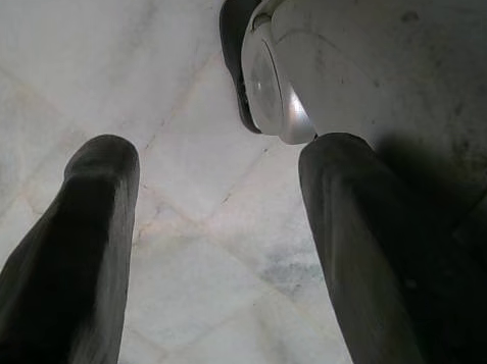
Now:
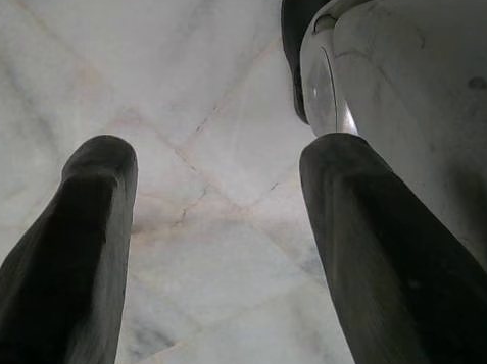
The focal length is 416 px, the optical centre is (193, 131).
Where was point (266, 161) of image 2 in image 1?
[217, 173]
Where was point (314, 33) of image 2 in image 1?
[253, 30]
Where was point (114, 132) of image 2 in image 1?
[61, 156]
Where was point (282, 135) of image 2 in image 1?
[230, 145]
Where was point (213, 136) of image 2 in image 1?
[163, 152]
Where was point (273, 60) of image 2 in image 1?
[215, 73]
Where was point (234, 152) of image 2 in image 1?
[185, 167]
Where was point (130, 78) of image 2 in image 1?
[73, 99]
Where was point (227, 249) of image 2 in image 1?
[185, 267]
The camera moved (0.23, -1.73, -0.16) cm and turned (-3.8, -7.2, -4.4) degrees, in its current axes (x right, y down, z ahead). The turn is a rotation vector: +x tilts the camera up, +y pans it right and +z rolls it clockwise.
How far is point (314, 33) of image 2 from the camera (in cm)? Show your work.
Match in image 1: (253, 30)
Lens distortion: small
Corrected for the turn = (253, 30) rotated by (3.8, 7.2, 4.4) degrees = (318, 4)
Shift in y = 4 − 33 = -29 px
Pixels from centre = 4 − 131 = -127 px
Depth = (focal length × move down − pixels from centre × move ahead) / shift = (416 × (-1.73) − (-127) × (-0.16)) / (-29) = (-719.68 − 20.32) / (-29) = -740 / (-29) = 25.5 cm
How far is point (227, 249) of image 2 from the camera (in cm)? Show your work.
Match in image 1: (185, 267)
Lens distortion: small
Corrected for the turn = (185, 267) rotated by (3.8, 7.2, 4.4) degrees = (228, 239)
Shift in y = 239 − 249 = -10 px
Pixels from centre = 239 − 131 = 108 px
Depth = (focal length × move down − pixels from centre × move ahead) / shift = (416 × (-1.73) − 108 × (-0.16)) / (-10) = (-719.68 − (-17.28)) / (-10) = -702.4 / (-10) = 70.2 cm
